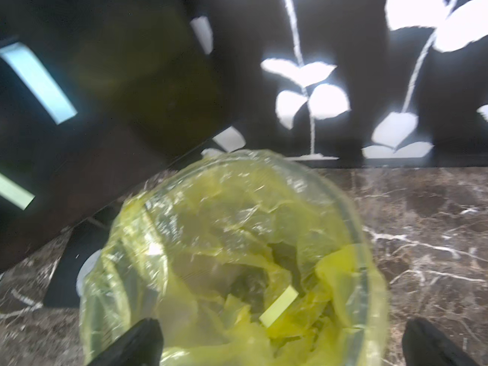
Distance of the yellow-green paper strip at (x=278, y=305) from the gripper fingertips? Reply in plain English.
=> Right now, the yellow-green paper strip at (x=278, y=305) is 12.7 in from the gripper tips.
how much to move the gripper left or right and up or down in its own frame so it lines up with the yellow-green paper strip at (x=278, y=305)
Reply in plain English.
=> Aligning the claw with the yellow-green paper strip at (x=278, y=305) in the gripper's frame takes 0.1 in to the left and 9.6 in down.
